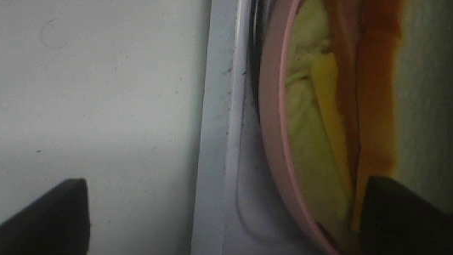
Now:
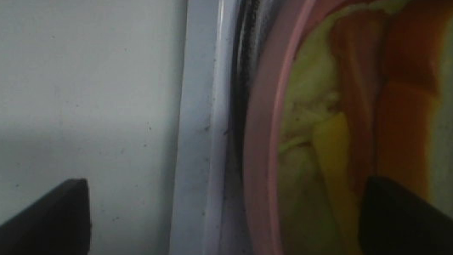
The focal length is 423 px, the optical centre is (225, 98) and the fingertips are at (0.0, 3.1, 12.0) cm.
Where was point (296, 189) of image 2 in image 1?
[297, 111]
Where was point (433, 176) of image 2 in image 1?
[398, 95]
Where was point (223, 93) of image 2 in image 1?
[242, 43]
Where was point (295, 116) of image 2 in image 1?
[297, 56]
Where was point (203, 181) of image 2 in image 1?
[226, 110]
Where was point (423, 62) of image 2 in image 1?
[391, 13]
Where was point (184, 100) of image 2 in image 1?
[210, 53]
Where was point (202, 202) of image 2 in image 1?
[226, 125]
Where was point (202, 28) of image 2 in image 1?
out of view
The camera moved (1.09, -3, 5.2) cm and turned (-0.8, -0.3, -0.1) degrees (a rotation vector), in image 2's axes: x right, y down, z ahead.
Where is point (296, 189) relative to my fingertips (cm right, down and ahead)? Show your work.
Match in image 1: (297, 111)
Lens distortion: small
Without the rotation = (297, 111) rotated by (0.8, 0.3, 0.1) degrees = (299, 105)
Parallax in y = 105 - 189 = -84 px
Pixels from centre = 105 - 98 = 7 px
Depth = (focal length · move down - pixels from centre · move ahead) / parallax = (423 · (-3) - 7 · 5.2) / (-84) = (-1269 - 36.4) / (-84) = -1305.4 / (-84) = 15.5 cm
Right of the camera = (x - centre x) · depth / focal length = (296 - 225) · 15.5 / 423 = 2.6 cm
Down from the camera = (y - centre y) · depth / focal length = (189 - 98) · 15.5 / 423 = 3.3 cm
Offset = (right, down, depth) - fingertips = (2.6, 3.3, 15.5) - (0.0, 3.1, 12.0) = (2.6, 0.2, 3.5) cm
Between the fingers? no
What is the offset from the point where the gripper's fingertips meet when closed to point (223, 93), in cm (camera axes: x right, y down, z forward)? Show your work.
Match in image 1: (242, 43)
Lens distortion: small
Without the rotation = (242, 43) rotated by (0.8, 0.3, 0.1) degrees = (244, 37)
Parallax in y = 37 - 93 = -56 px
Pixels from centre = 37 - 98 = -61 px
Depth = (focal length · move down - pixels from centre · move ahead) / parallax = (423 · (-3) - (-61) · 5.2) / (-56) = (-1269 - (-317.2)) / (-56) = -951.8 / (-56) = 17.0 cm
Right of the camera = (x - centre x) · depth / focal length = (223 - 225) · 17.0 / 423 = -0.1 cm
Down from the camera = (y - centre y) · depth / focal length = (93 - 98) · 17.0 / 423 = -0.2 cm
Offset = (right, down, depth) - fingertips = (-0.1, -0.2, 17.0) - (0.0, 3.1, 12.0) = (-0.1, -3.3, 5.0) cm
Between the fingers? no
